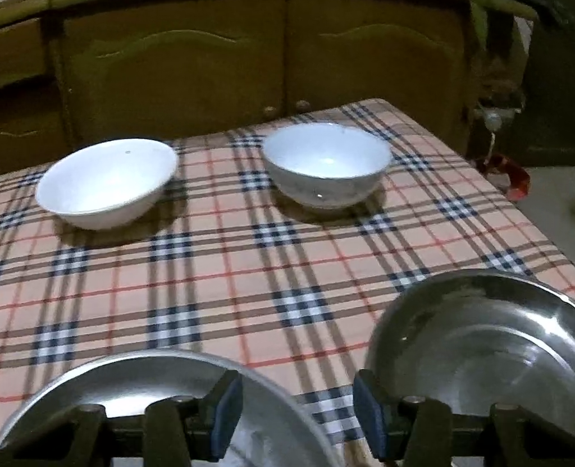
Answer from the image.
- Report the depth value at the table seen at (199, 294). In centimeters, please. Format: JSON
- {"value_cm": 33.1}
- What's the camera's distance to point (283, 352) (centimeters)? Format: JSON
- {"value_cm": 28.4}
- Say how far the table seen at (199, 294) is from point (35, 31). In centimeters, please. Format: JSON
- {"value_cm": 54.5}
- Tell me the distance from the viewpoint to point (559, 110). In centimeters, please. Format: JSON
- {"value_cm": 146.0}
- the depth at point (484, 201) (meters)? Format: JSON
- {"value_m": 0.446}
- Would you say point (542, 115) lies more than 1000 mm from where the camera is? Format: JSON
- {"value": true}
